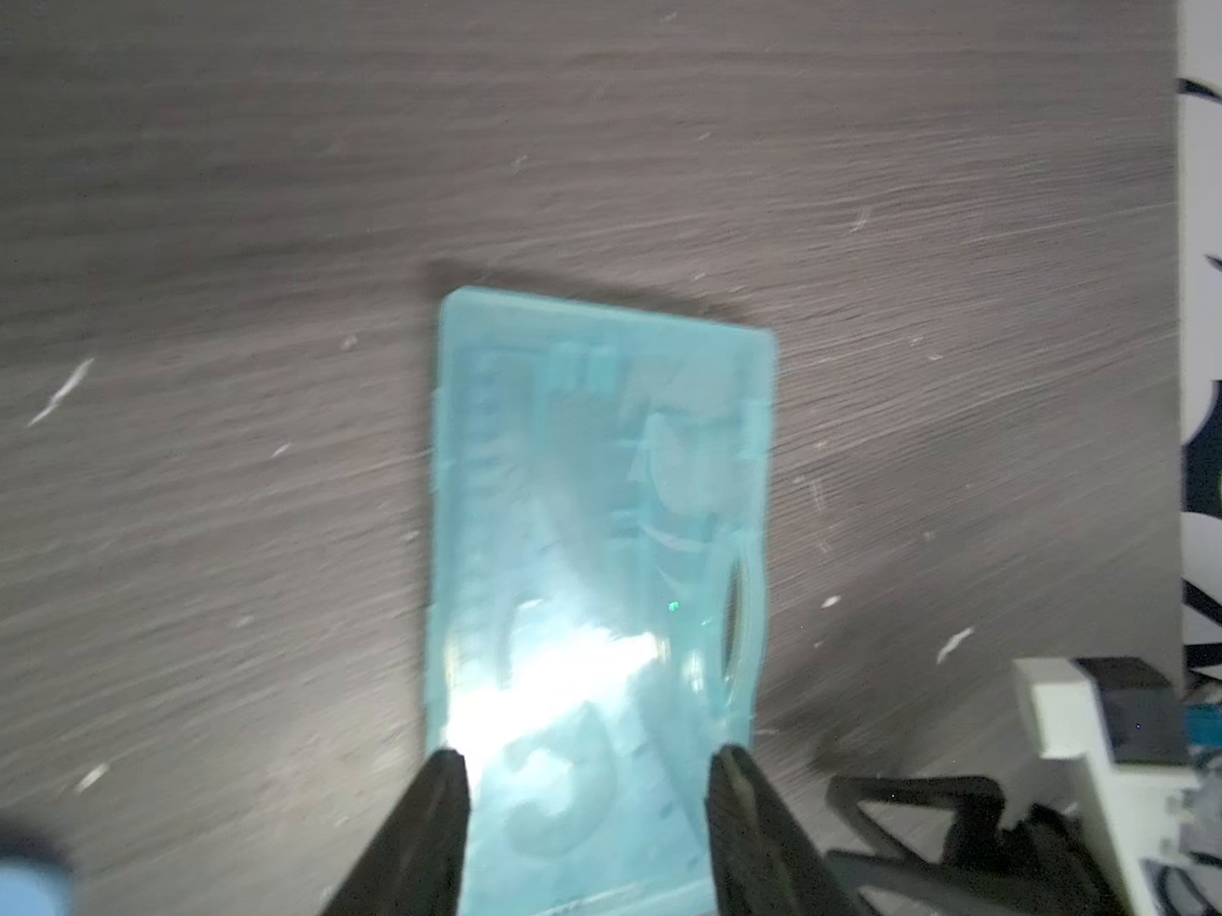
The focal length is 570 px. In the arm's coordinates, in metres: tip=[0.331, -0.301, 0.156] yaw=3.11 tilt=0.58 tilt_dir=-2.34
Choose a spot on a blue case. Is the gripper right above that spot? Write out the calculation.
Blue case: pixel (599, 412)
Going straight down, the gripper lands at: (428, 585)
Error right in the picture ≈ 0.073 m
Error up in the picture ≈ 0.063 m
Picture right, in the arm's axes = (cos(yaw), sin(yaw)) = (cos(3.11), sin(3.11)) = (-1.000, 0.032)
Picture up, in the arm's axes = (-sin(yaw), cos(yaw)) = (-0.032, -1.000)
Move = error right × picture right + error up × picture up = 0.073 × (-1.000, 0.032) + 0.063 × (-0.032, -1.000) = (-0.075, -0.061) m
Goal = tip + move = (0.331, -0.301) + (-0.075, -0.061) = (0.256, -0.362) m
Length of the move = √((-0.075)² + (-0.061)²) = 0.097 m
Lined up (within 0.02 m)? 0.097 ≥ 0.02, so no
